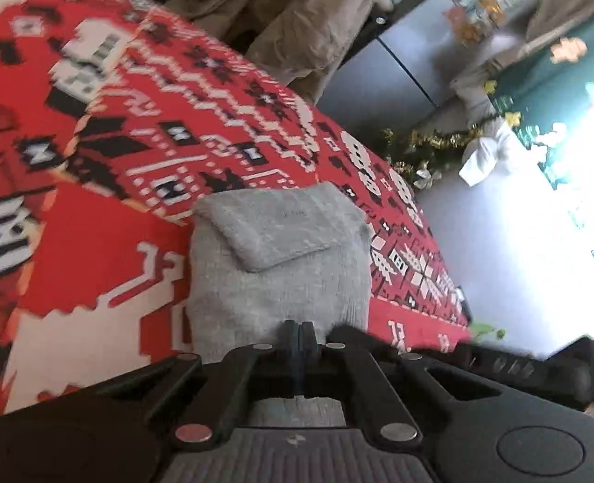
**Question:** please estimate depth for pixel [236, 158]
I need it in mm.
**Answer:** 267

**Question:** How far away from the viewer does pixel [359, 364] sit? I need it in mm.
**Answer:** 89

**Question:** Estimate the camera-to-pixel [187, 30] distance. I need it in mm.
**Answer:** 334

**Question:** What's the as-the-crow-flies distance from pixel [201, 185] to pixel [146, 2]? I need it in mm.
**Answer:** 273

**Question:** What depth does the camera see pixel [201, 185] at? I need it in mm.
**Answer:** 220

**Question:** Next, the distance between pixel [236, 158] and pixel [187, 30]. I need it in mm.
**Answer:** 207

